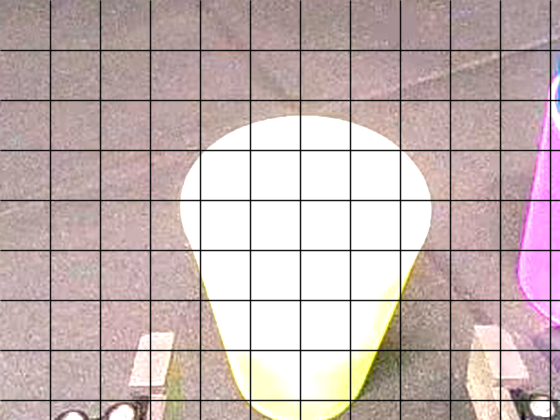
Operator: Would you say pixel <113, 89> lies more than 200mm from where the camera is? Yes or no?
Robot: yes
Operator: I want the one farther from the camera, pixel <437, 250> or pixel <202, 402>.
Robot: pixel <437, 250>
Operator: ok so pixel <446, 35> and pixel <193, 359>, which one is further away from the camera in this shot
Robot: pixel <446, 35>
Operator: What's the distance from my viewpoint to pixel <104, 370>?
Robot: 244mm
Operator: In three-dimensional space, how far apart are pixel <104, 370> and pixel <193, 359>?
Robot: 30mm
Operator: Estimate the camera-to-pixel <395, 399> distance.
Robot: 237mm
